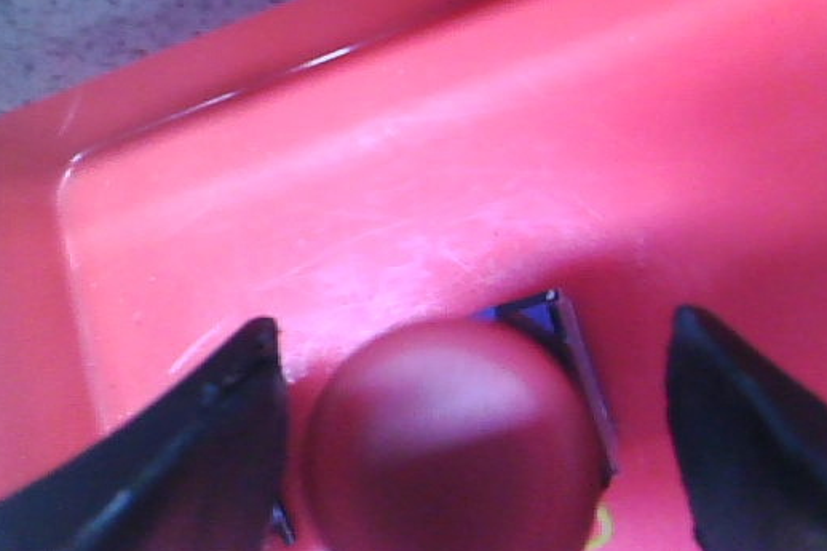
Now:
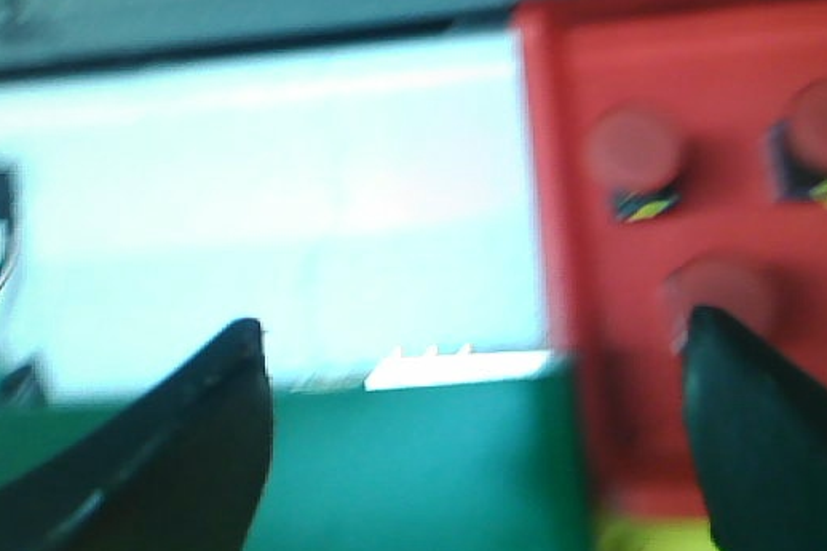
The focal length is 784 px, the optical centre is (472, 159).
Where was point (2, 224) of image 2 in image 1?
out of view
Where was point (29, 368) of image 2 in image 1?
out of view
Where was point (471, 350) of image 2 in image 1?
out of view
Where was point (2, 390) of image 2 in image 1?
out of view
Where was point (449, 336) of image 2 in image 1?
out of view
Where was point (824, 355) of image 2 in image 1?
out of view
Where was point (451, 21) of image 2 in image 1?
out of view
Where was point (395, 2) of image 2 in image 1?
out of view
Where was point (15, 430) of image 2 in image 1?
out of view
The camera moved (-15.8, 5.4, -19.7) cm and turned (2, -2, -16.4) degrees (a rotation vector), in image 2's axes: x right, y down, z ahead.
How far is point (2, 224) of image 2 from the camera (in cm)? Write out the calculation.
Match in image 1: out of view, so can't triangulate
Depth by eye ≈ 42.1 cm
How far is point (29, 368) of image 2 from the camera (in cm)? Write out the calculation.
Match in image 1: out of view, so can't triangulate
Depth by eye ≈ 40.0 cm
